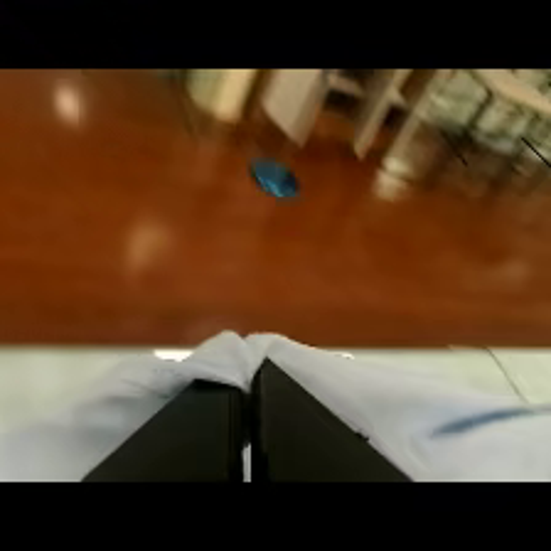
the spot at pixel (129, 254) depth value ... 218.1 centimetres
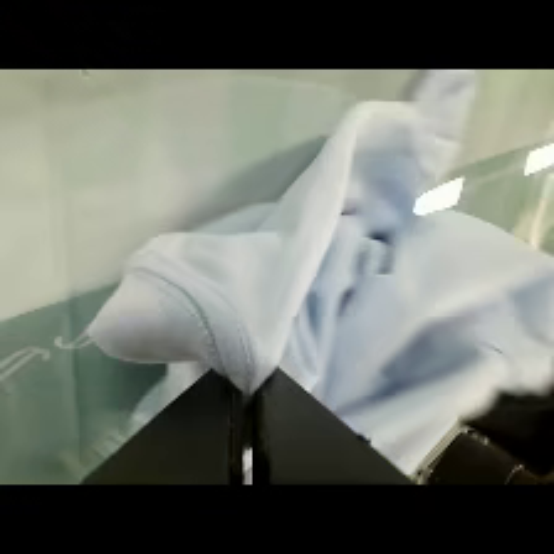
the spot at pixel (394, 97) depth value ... 31.8 centimetres
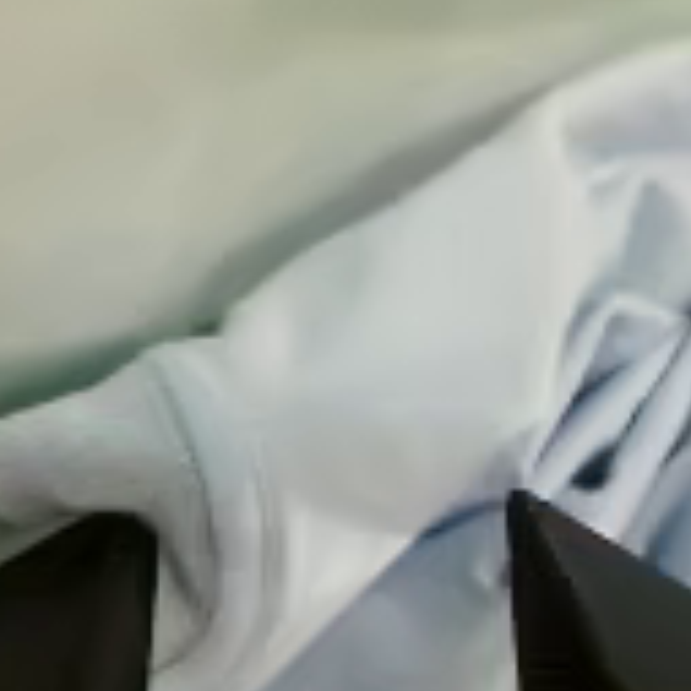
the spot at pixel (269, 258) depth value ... 17.8 centimetres
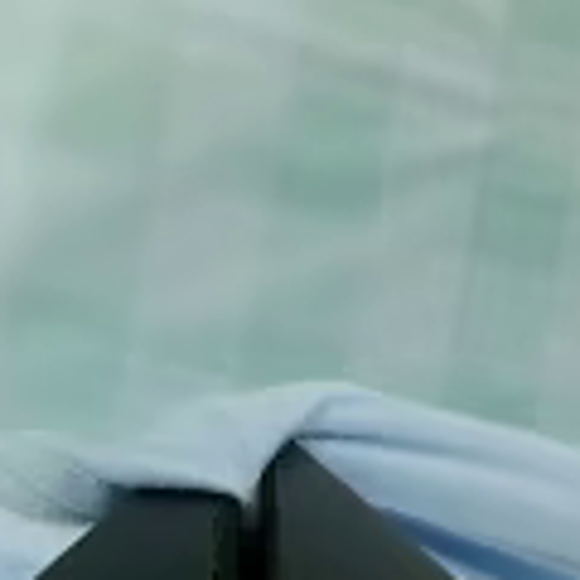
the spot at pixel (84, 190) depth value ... 35.3 centimetres
